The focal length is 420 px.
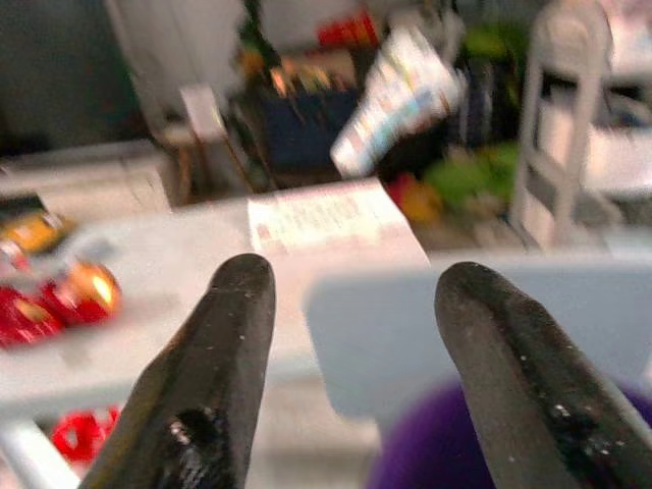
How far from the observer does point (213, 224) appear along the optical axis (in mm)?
903

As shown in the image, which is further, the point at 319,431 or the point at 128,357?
the point at 319,431

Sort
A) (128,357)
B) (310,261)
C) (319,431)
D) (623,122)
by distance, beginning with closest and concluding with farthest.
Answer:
1. (128,357)
2. (310,261)
3. (319,431)
4. (623,122)

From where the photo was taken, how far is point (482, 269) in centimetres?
9.0

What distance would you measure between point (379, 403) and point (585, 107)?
932 millimetres

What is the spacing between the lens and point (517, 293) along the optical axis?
78 millimetres

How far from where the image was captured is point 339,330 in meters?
0.446

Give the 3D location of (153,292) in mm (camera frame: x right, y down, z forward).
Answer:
(-306, 85, 720)

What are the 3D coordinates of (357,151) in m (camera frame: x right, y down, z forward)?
(0.080, -0.266, 1.180)

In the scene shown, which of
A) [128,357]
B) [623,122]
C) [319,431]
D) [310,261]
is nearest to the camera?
[128,357]

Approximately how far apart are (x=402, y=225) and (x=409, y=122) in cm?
44.8

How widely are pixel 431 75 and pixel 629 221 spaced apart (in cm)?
72.3

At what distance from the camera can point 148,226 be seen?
0.927m

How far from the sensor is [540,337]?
6.7 centimetres

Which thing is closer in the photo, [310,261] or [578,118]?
[310,261]

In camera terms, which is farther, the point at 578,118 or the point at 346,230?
the point at 578,118

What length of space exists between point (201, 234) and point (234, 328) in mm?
846

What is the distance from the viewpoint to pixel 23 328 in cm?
60.2

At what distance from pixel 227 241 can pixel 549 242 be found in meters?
0.950

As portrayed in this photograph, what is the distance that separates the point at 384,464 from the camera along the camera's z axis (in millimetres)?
297

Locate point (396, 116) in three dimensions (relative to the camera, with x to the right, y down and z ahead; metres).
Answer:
(0.186, -0.350, 1.130)

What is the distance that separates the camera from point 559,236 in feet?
3.908
